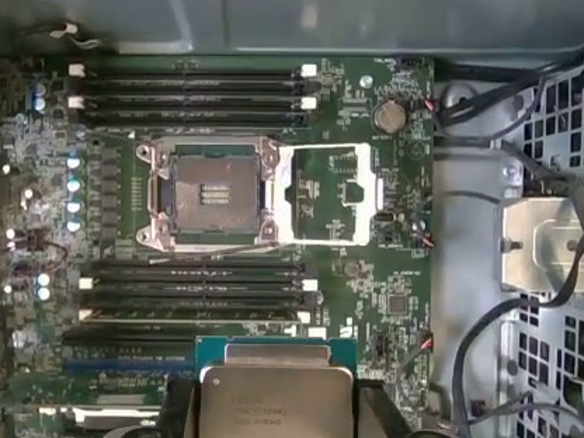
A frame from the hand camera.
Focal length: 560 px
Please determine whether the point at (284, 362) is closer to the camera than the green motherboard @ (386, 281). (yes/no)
yes
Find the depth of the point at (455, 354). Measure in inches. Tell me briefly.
Looking through the camera, the point at (455, 354) is about 15.5 in away.
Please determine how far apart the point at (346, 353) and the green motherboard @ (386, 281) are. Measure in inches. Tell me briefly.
The distance of the point at (346, 353) from the green motherboard @ (386, 281) is about 8.5 in.
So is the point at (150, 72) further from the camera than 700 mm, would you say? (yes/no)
no
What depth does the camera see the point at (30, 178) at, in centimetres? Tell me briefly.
Along the camera's viewing axis, the point at (30, 178) is 35.1 cm out.
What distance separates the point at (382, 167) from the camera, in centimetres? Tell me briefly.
Seen from the camera, the point at (382, 167) lies at a depth of 37.4 cm.
